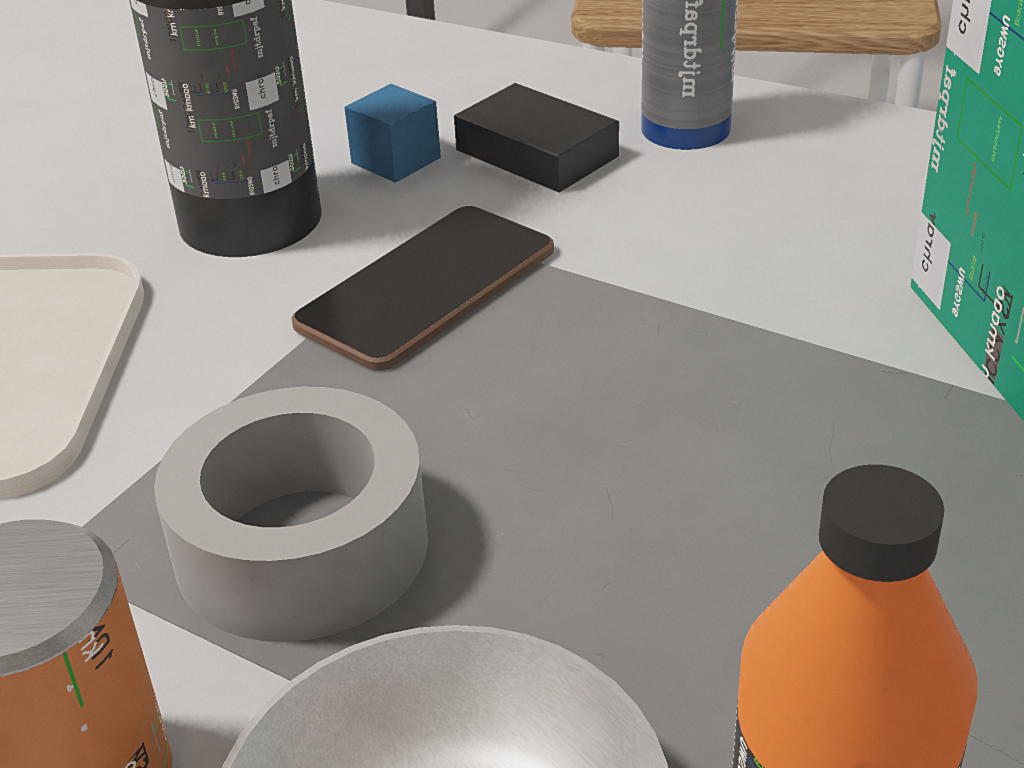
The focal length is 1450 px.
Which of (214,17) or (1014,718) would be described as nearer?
(1014,718)

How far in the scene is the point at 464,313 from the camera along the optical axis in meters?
0.795

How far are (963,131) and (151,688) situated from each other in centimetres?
46.3

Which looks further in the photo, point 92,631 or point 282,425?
point 282,425

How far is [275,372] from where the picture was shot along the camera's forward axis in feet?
2.509

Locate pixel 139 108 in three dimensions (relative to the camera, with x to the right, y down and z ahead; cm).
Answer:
(-26.3, -19.4, 102.0)

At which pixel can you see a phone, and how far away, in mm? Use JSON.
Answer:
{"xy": [422, 287], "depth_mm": 808}

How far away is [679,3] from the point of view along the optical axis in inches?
34.61

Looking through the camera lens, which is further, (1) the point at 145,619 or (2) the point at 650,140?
(2) the point at 650,140

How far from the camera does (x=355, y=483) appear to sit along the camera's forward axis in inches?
26.58

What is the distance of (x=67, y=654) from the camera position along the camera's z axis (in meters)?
0.475

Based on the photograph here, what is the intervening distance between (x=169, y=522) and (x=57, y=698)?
0.433ft

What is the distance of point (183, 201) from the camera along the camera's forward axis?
0.849 meters

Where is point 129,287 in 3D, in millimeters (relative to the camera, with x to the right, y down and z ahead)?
(-220, -56, 832)

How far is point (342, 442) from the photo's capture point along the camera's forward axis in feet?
2.176

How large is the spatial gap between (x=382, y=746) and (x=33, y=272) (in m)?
0.427

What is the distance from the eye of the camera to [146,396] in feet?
2.476

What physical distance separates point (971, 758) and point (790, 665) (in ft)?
0.672
